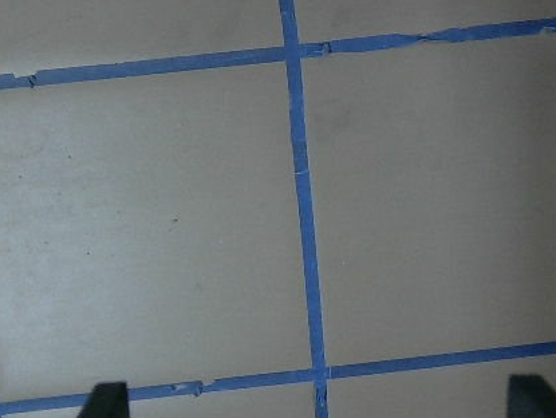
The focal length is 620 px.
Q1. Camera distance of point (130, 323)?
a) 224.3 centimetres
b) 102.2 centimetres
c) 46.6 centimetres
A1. c

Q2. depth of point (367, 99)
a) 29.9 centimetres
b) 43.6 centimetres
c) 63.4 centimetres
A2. b

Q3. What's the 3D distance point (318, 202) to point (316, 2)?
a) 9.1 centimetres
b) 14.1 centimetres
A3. b

